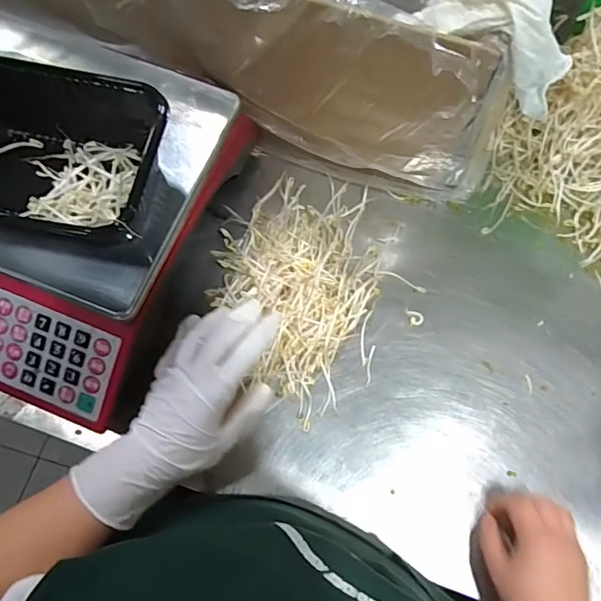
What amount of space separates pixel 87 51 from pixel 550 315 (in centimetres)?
49.4

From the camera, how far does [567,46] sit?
0.511 meters

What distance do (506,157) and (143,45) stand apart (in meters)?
0.384

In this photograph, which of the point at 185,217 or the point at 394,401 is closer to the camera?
the point at 185,217

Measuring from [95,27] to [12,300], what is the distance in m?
0.235

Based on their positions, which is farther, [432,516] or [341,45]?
[432,516]

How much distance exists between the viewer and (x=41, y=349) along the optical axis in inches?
16.11

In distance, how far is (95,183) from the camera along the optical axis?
381 mm

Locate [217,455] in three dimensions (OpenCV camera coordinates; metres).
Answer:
(-0.062, 0.117, 0.370)

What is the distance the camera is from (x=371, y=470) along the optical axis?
43.5cm

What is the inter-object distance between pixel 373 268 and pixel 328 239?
0.053 metres

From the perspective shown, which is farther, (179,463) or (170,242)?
(170,242)

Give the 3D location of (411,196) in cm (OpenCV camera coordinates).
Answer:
(11.9, -11.1, 51.5)

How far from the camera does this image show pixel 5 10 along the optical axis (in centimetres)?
41.9

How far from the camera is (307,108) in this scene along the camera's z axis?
0.412 metres

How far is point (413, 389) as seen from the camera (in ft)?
1.502

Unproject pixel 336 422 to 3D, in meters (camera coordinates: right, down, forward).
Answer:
(0.033, 0.111, 0.446)

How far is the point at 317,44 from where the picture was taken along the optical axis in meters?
0.361

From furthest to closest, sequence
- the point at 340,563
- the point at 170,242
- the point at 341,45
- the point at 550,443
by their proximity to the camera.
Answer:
the point at 550,443 > the point at 170,242 > the point at 341,45 > the point at 340,563

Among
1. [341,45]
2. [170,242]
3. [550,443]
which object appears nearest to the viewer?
[341,45]

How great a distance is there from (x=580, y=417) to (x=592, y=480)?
55 mm

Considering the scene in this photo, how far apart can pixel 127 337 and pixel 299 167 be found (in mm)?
256

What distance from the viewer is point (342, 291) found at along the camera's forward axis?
474mm
